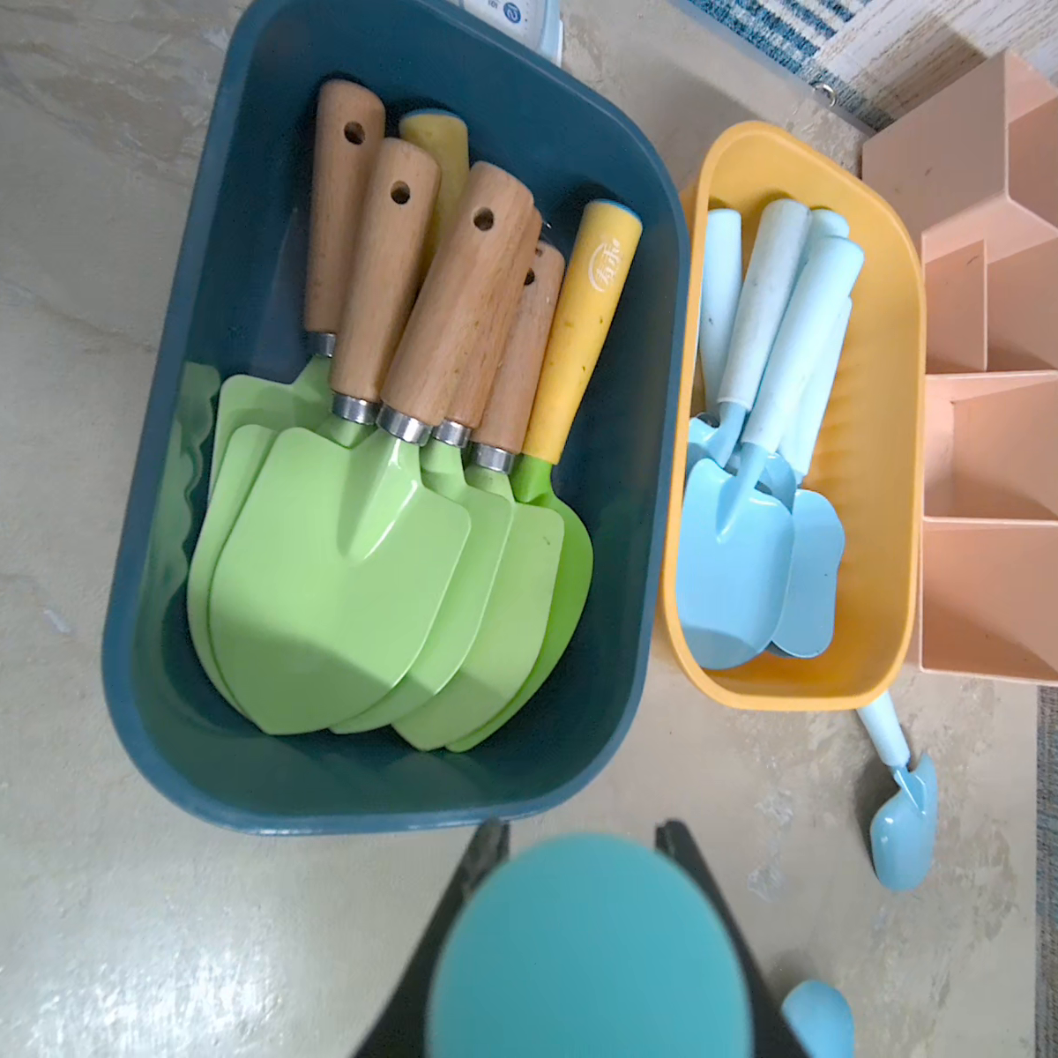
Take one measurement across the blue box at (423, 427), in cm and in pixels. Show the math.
Actual span ≈ 16.4 cm
Edge pixels: (150, 389), (670, 463)
Apparent span = √((670 - 150)² + (463 - 389)²) = 525 px
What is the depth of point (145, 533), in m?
0.148
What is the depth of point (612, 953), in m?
0.066
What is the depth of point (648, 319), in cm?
25.0
